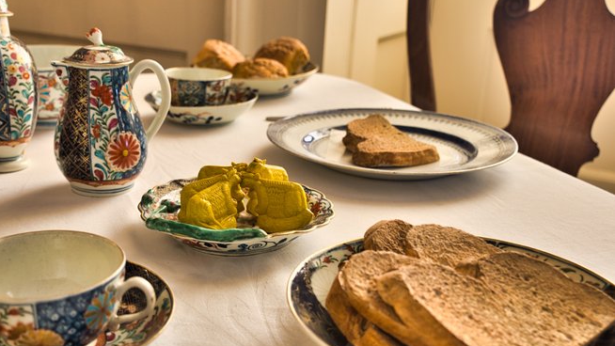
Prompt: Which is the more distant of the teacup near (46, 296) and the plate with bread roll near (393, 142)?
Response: the plate with bread roll

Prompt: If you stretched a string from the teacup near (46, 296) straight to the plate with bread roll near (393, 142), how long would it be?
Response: 42.0 centimeters

